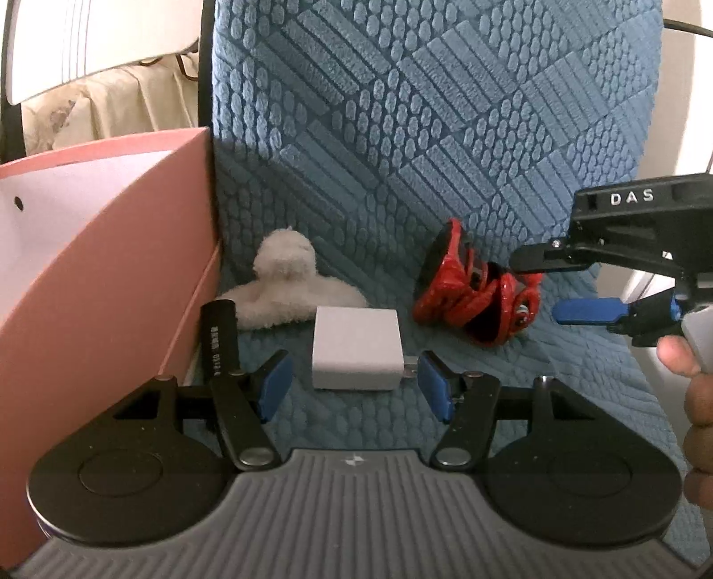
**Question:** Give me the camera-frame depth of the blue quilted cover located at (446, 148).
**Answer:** around 21.2 cm

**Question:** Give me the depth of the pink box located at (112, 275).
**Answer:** around 10.9 cm

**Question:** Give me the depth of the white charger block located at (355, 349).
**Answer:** around 18.7 cm

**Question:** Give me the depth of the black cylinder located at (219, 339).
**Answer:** around 18.6 cm

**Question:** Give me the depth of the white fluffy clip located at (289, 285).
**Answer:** around 20.8 cm

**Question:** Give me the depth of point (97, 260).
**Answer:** around 9.8 cm

